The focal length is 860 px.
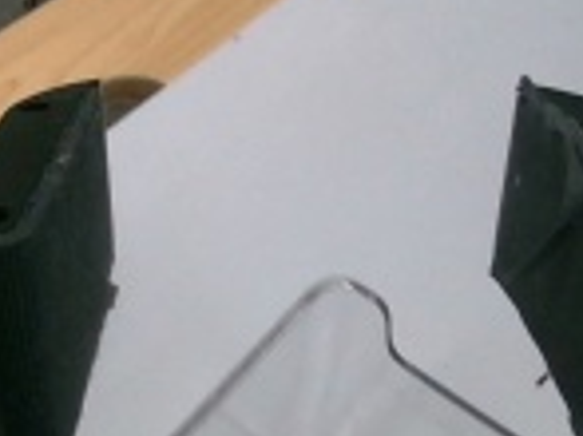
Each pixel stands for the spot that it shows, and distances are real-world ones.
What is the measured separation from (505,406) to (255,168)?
129 millimetres

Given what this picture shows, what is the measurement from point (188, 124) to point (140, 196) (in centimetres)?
4.2

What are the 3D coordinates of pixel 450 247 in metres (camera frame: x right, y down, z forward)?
(0.058, 0.011, 0.319)

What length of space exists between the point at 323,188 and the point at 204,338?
0.265ft

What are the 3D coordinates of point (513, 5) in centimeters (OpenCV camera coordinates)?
(10.5, -10.1, 41.6)

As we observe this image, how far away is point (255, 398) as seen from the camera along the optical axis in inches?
7.01

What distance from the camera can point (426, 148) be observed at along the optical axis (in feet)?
1.15

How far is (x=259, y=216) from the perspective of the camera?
32.3cm

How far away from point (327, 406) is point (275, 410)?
3.6 centimetres

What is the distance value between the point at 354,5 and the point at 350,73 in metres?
0.05

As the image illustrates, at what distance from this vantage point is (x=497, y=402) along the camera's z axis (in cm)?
27.9

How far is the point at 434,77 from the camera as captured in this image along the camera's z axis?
0.38 m

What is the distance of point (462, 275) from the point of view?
0.31 metres

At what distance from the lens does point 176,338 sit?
0.940ft

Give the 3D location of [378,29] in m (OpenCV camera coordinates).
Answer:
(0.039, -0.086, 0.397)

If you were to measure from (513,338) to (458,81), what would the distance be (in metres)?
0.13

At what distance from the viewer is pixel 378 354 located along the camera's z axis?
0.623 ft

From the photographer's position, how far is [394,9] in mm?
407
